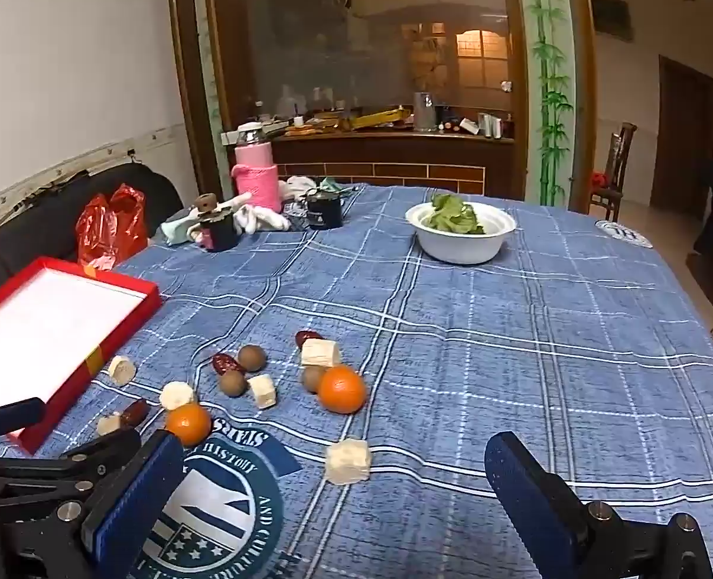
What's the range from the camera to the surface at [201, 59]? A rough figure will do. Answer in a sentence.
From the lens, the surface at [201, 59] is about 146 cm away.

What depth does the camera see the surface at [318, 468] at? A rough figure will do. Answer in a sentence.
Measured from the camera, the surface at [318, 468] is 21 cm away.

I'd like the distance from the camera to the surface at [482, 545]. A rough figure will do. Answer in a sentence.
The surface at [482, 545] lies at roughly 16 cm from the camera.

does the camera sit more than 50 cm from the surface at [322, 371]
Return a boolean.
false

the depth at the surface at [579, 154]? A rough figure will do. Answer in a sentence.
From the lens, the surface at [579, 154] is about 107 cm away.

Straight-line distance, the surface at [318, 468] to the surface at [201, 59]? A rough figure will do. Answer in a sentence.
distance from the surface at [318, 468] to the surface at [201, 59] is roughly 195 cm

